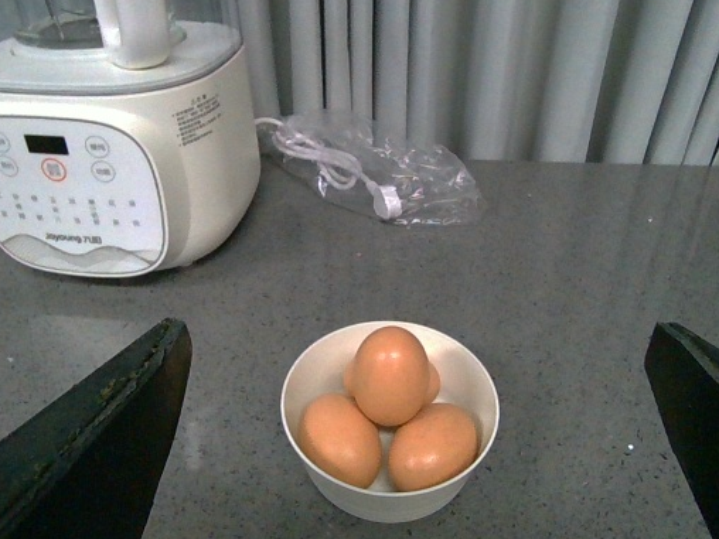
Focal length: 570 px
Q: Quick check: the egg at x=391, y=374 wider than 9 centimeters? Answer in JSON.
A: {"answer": false}
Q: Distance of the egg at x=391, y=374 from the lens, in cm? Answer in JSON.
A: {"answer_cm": 29.2}
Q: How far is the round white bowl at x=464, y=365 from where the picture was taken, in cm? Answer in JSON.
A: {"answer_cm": 33.6}
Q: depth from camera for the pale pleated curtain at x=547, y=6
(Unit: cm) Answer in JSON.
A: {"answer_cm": 61.2}
